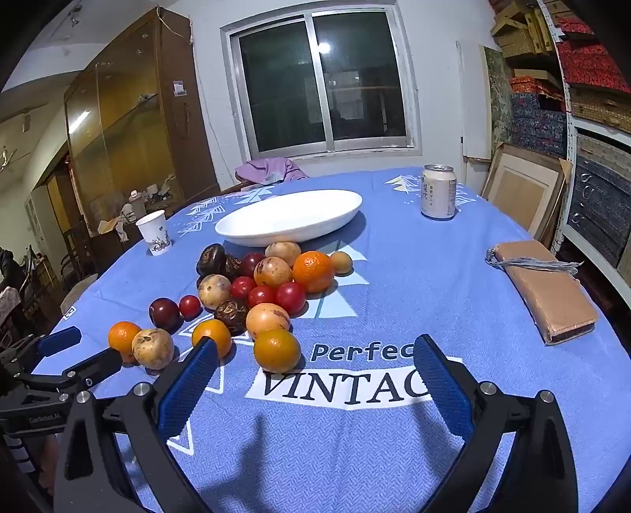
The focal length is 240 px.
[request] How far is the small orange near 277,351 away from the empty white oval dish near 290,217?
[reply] 0.338 m
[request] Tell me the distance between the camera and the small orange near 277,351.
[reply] 0.173 m
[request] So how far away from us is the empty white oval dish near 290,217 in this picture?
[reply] 0.467 m
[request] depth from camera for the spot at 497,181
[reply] 1.103 m
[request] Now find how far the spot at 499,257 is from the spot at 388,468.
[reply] 0.276 m
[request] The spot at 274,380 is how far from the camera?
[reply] 0.181 m
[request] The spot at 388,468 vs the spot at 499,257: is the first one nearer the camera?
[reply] yes
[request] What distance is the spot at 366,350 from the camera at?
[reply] 0.192 m
